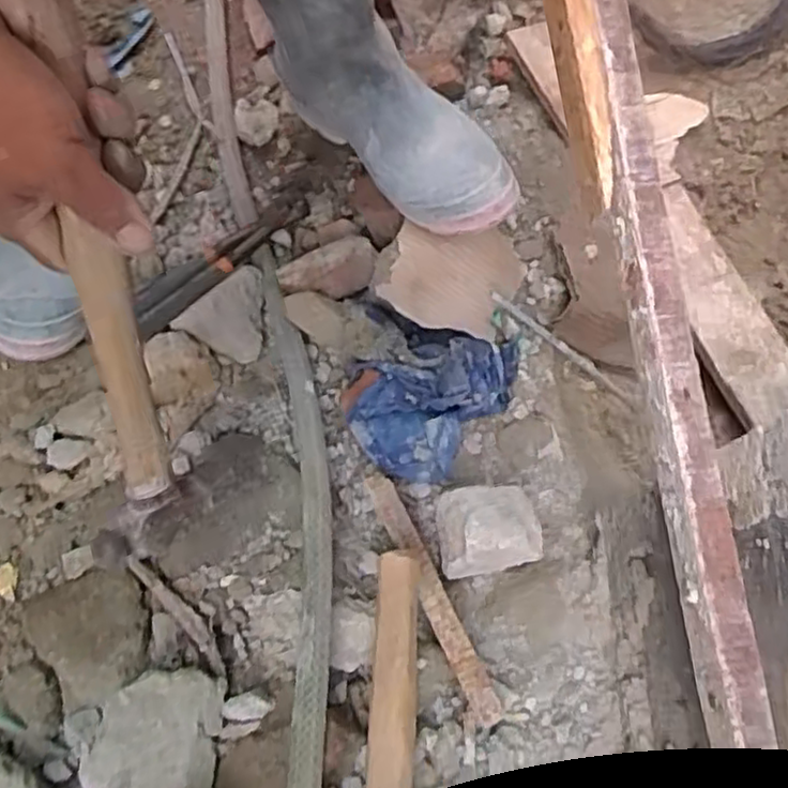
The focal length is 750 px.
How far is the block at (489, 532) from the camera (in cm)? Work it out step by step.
Edge pixels: (436, 532), (542, 532)
Physical span ≈ 7.7 cm
Span in the image = 542 - 436 = 106 px
Depth = focal length * physical span / span in the image = 750 * 7.7 / 106 = 54.5 cm
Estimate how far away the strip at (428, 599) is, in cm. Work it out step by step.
Edge pixels: (373, 473), (494, 724)
Physical span ≈ 19.9 cm
Span in the image = sqrt((494 - 373)^2 + (724 - 473)^2) = 279 px
Depth = focal length * physical span / span in the image = 750 * 19.9 / 279 = 53.5 cm
